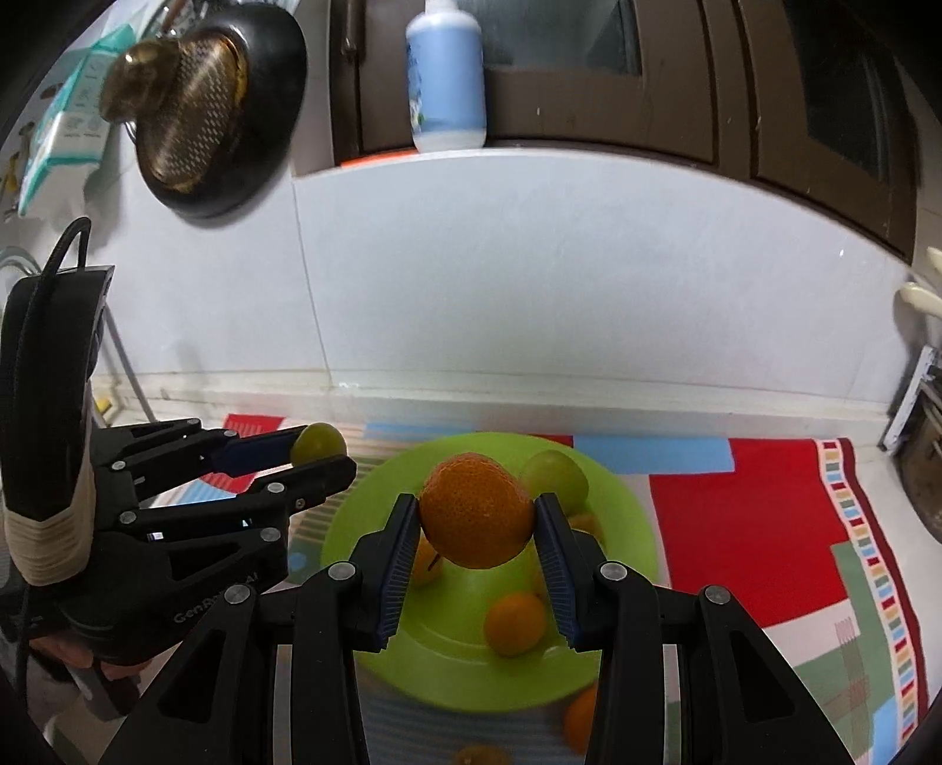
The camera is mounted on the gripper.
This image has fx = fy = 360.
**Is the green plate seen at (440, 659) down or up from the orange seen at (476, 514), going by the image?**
down

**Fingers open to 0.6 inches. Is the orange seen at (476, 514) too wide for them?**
Yes.

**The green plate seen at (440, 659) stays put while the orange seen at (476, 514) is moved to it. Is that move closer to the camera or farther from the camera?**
farther

